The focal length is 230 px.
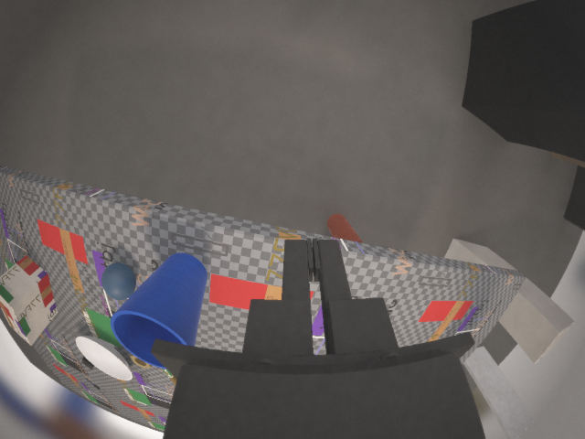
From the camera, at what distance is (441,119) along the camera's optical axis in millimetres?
862

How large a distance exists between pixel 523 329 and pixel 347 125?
115.5 centimetres

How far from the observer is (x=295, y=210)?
3.244ft

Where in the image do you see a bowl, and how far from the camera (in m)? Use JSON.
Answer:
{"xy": [104, 357], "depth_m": 0.270}

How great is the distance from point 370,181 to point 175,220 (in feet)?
2.974

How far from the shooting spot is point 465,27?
0.660m

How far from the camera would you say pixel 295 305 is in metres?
0.079

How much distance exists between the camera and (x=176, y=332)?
12.1 cm

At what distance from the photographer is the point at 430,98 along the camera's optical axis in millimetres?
824

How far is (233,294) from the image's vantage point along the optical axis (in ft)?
0.733

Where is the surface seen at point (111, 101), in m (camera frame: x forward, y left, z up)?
(0.727, 0.828, 0.536)

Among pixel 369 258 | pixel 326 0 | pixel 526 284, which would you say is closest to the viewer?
pixel 369 258

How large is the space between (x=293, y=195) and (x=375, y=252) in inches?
29.67

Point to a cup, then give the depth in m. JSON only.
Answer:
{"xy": [163, 305], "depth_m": 0.129}

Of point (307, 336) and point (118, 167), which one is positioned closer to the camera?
point (307, 336)

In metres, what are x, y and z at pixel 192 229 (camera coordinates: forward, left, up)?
(0.193, 0.090, -0.009)

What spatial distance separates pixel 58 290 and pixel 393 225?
119.7 centimetres

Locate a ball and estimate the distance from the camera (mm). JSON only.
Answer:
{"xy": [119, 281], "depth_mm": 174}

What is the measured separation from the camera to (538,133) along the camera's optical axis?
55.1cm

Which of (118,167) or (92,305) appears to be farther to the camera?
(118,167)
